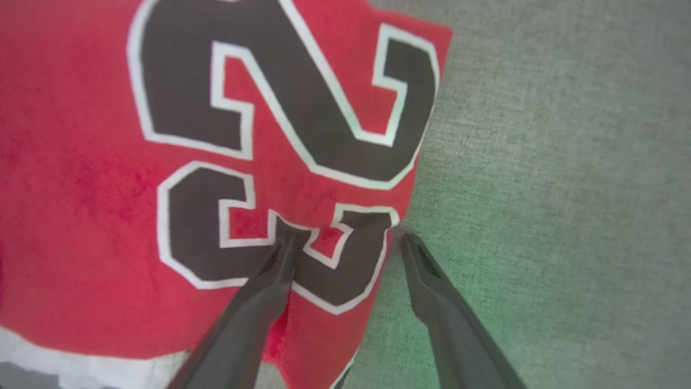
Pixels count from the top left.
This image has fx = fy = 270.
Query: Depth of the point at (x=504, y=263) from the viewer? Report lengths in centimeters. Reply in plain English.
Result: Maybe 10.0 centimeters.
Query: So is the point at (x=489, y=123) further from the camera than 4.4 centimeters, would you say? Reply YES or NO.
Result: YES
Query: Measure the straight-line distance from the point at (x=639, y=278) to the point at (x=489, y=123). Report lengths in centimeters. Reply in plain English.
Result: Looks like 8.3 centimeters.
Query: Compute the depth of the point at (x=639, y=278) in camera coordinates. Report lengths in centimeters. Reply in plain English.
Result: The camera is 9.5 centimeters from the point at (x=639, y=278).
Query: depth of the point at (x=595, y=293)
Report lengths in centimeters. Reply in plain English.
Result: It's 9.8 centimeters away.
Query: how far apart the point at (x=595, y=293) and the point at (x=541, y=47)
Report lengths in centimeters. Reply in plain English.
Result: I get 9.3 centimeters.
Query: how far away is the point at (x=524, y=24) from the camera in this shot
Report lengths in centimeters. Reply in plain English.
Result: Maybe 9.1 centimeters.
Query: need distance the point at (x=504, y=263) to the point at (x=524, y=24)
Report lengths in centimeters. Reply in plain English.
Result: roughly 8.6 centimeters
